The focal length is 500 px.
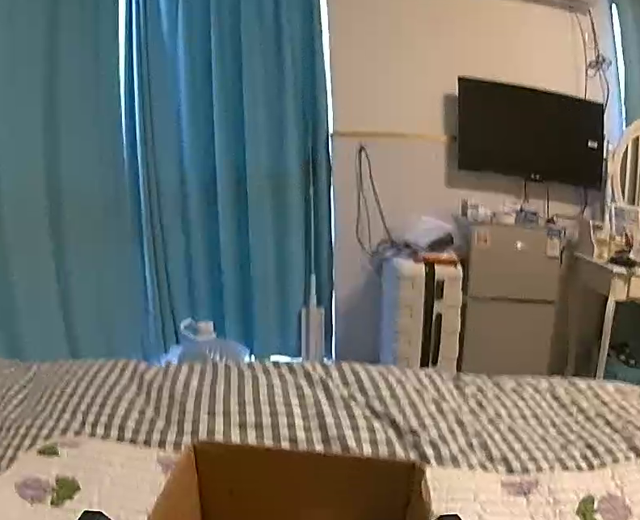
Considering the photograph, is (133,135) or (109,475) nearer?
(109,475)

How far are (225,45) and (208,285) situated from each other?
119.3 cm

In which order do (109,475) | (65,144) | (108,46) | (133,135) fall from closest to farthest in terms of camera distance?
(109,475) → (65,144) → (108,46) → (133,135)

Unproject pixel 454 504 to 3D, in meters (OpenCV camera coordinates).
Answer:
(0.136, 0.227, 0.425)

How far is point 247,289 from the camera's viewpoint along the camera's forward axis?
237.4 centimetres

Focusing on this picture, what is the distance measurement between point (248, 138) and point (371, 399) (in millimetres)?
1873

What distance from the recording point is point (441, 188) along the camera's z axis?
2.202m

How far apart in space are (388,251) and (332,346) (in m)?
0.559

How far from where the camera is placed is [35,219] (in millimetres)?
1427

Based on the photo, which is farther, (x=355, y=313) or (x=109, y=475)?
(x=355, y=313)

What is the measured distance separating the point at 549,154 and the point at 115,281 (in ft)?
6.564

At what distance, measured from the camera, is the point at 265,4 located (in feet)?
7.143

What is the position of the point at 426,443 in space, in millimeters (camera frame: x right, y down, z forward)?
(121, 196, 512)

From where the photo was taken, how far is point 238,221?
233.1 cm

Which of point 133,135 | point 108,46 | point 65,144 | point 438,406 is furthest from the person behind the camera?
point 133,135

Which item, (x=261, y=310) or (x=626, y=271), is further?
(x=261, y=310)

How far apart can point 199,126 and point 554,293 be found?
1.734m

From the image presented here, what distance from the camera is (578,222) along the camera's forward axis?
2137 mm

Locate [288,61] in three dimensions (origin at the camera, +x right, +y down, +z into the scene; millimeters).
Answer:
(-122, -947, 2219)

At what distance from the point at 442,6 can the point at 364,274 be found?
136.8 cm

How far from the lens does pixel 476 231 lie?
6.044ft

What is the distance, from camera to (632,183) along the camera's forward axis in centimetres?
201.5

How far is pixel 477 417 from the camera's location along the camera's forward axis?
58.2 centimetres
